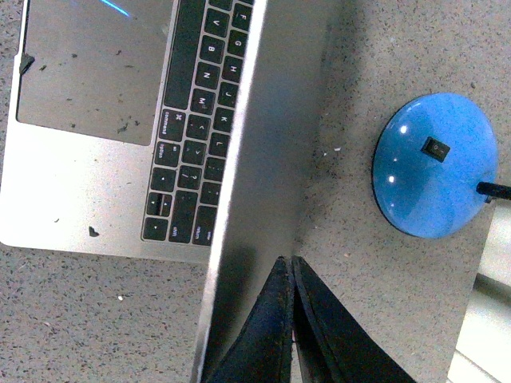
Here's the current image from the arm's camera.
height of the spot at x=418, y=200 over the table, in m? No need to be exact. 0.02 metres
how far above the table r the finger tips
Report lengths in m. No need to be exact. 0.16 metres
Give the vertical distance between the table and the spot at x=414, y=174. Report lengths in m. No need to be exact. 0.02 metres
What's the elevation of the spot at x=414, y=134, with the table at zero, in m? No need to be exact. 0.02 metres
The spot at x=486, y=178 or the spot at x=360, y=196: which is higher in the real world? The spot at x=486, y=178
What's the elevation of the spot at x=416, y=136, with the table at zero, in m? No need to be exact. 0.02 metres
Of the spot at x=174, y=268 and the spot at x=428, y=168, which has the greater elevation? The spot at x=428, y=168
